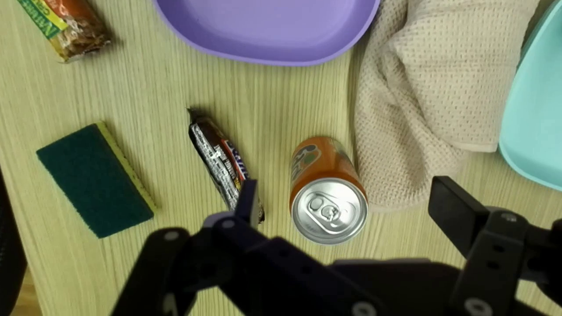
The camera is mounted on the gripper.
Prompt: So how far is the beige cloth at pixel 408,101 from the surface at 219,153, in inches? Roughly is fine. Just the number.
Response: 7

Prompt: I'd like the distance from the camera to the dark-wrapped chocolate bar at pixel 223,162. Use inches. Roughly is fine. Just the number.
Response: 12

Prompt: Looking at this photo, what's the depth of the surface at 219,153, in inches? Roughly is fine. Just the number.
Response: 12

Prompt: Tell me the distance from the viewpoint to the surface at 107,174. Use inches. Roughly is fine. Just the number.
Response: 12

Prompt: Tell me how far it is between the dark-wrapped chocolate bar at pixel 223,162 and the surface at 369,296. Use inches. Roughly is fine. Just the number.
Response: 10

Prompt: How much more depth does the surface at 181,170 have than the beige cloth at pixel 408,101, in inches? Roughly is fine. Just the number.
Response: 3

